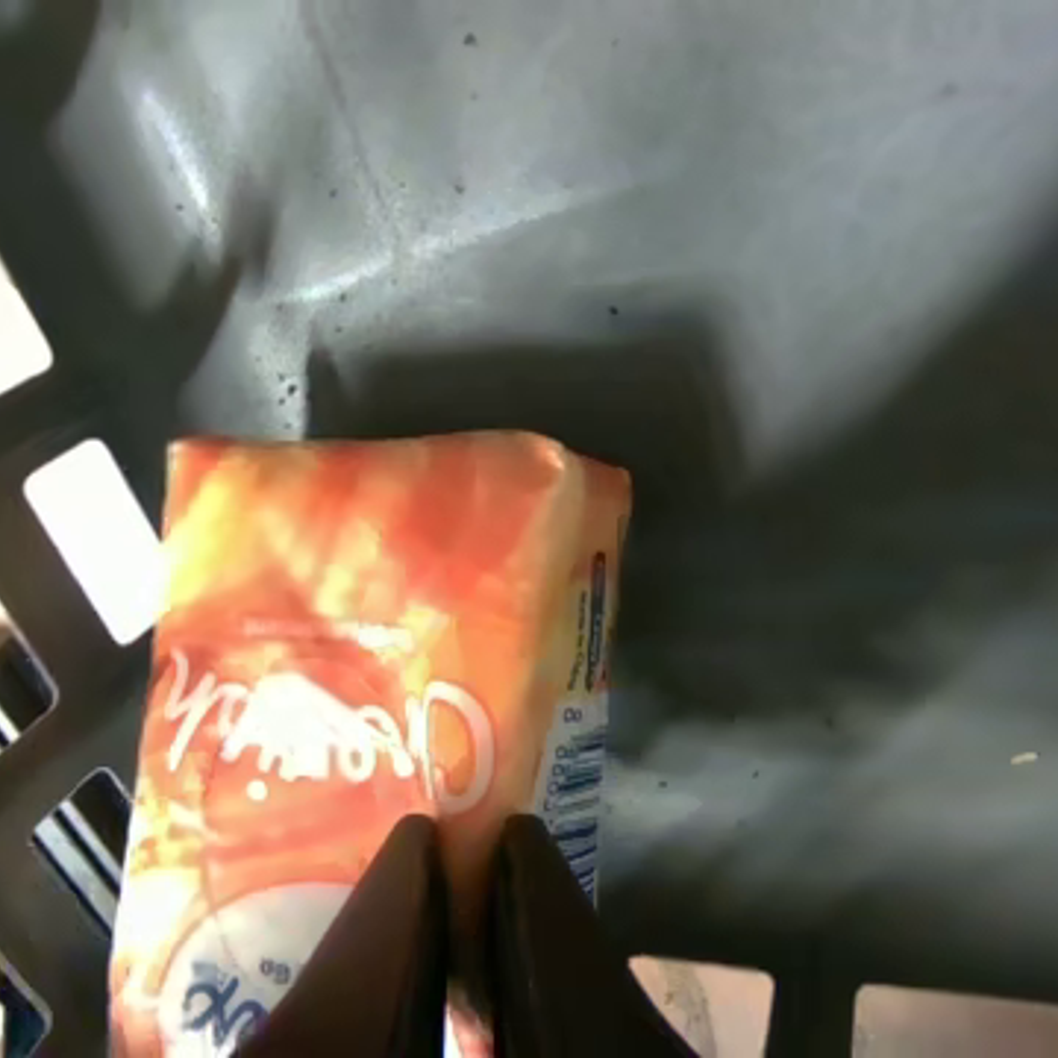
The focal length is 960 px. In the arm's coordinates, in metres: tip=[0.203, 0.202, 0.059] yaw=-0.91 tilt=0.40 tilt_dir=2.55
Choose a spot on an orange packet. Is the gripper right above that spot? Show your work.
Orange packet: at (365, 677)
Spot straight below the gripper: (449, 867)
Error right in the picture ≈ -0.010 m
Error up in the picture ≈ 0.018 m
Picture right, in the arm's axes = (cos(yaw), sin(yaw)) = (cos(-0.91), sin(-0.91)) = (0.614, -0.790)
Picture up, in the arm's axes = (-sin(yaw), cos(yaw)) = (0.790, 0.614)
Move = error right · picture right + error up · picture up = -0.010 · (0.614, -0.790) + 0.018 · (0.790, 0.614) = (0.008, 0.019) m
Goal = tip + move = (0.203, 0.202) + (0.008, 0.019) = (0.211, 0.221) m
Distance to move = √(0.008² + 0.019²) = 0.021 m
Lined up (within 0.02 m)? 0.021 ≥ 0.02, so no
